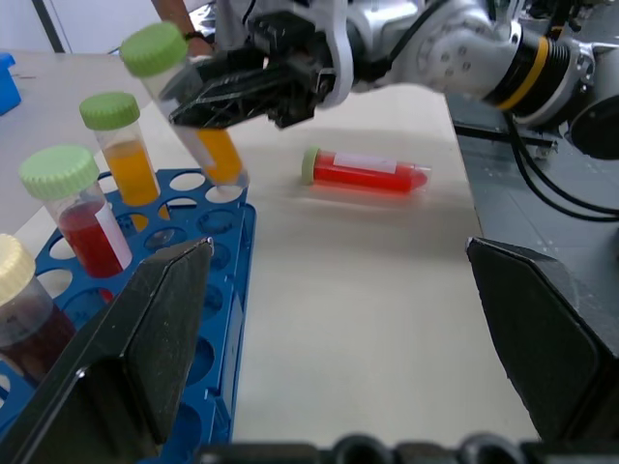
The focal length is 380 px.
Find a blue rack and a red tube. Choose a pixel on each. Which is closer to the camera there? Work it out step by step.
Blue rack: pixel (205, 420), depth ~ 16.7 cm
Red tube: pixel (377, 173), depth ~ 33.7 cm
Compare the depths: 16.7 < 33.7
Answer: blue rack
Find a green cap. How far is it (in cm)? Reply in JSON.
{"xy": [59, 171], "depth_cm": 18.0}
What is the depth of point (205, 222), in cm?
26.7
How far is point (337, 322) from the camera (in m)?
0.250
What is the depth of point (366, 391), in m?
0.216
